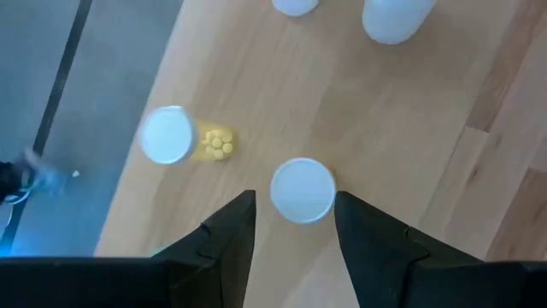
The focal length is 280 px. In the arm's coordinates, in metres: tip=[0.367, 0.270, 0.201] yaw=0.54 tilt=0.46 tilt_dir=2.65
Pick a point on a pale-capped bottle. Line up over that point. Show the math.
Pale-capped bottle: pixel (303, 190)
Spot straight below the gripper: (302, 203)
Gap right in the image: about 0.001 m
Gap up in the image: about 0.005 m
Image right, in the arm's axes = (cos(yaw), sin(yaw)) = (cos(0.54), sin(0.54)) = (0.858, 0.514)
Image up, in the arm's axes = (-sin(yaw), cos(yaw)) = (-0.514, 0.858)
Move = gap right * image right + gap up * image up = 0.001 * (0.858, 0.514) + 0.005 * (-0.514, 0.858) = (-0.002, 0.005) m
Target = tip + move = (0.367, 0.270) + (-0.002, 0.005) = (0.365, 0.275) m
Length of the move = sqrt((-0.002)^2 + 0.005^2) = 0.005 m
Lined up before the move (within 0.02 m)? 0.005 < 0.02, so yes
